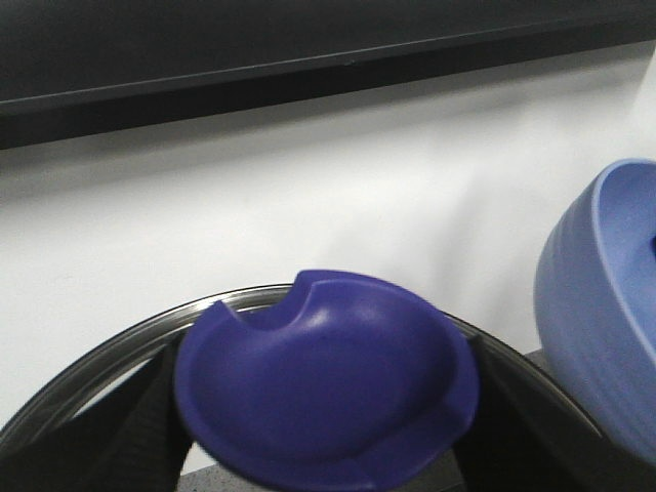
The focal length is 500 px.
Estimate depth: the lighter blue ribbed bowl at (596, 279).
a: 4.2 cm
b: 8.6 cm
c: 2.0 cm
d: 17.8 cm
=> d
Does the end effector need a leftward or rightward shift to align with the lighter blue ribbed bowl at (596, 279)?
a: right
b: left
=> a
